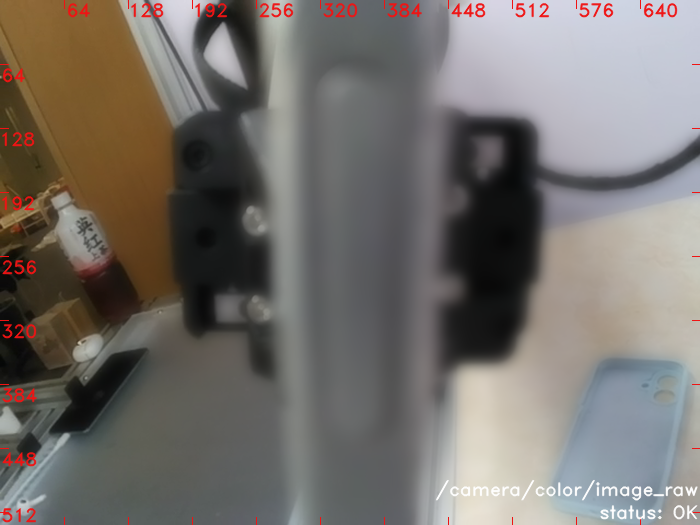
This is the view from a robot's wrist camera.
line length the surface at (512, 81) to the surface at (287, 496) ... 53cm
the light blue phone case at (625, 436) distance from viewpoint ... 37cm
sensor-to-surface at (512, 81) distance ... 65cm
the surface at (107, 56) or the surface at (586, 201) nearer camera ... the surface at (586, 201)
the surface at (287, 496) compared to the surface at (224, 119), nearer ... the surface at (224, 119)
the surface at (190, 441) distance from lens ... 54cm
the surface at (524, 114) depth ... 66cm
